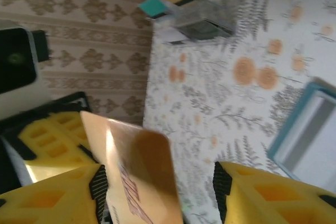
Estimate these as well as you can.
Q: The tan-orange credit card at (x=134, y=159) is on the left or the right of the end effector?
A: left
